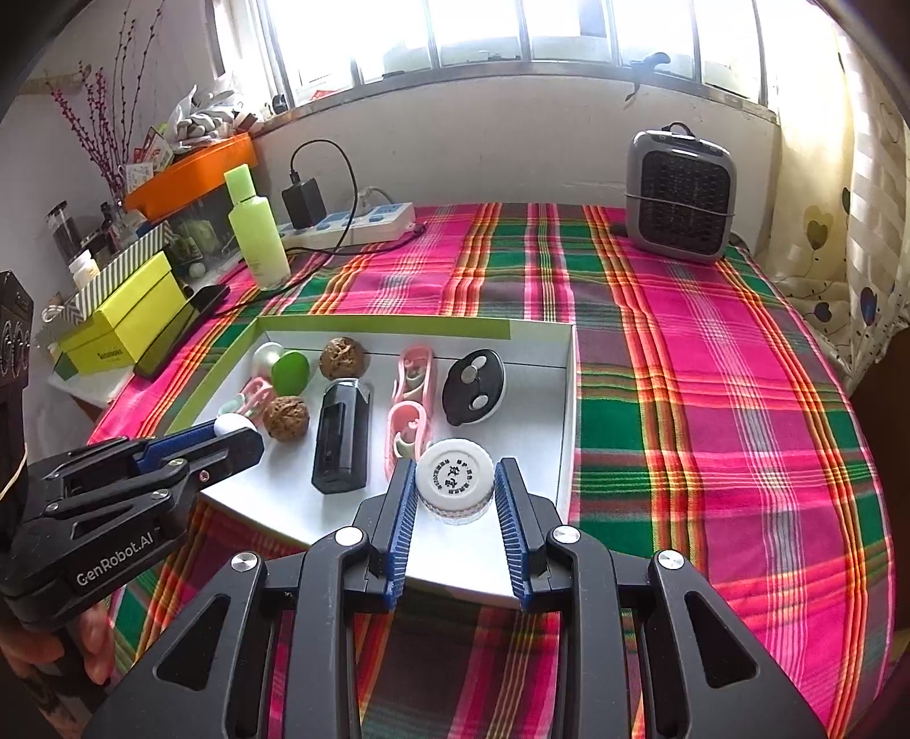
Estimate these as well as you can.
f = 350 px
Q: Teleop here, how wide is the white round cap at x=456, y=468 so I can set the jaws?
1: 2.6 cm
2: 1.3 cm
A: 1
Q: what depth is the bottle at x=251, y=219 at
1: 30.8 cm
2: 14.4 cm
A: 1
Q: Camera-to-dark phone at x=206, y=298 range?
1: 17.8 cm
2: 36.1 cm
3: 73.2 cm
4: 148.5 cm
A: 2
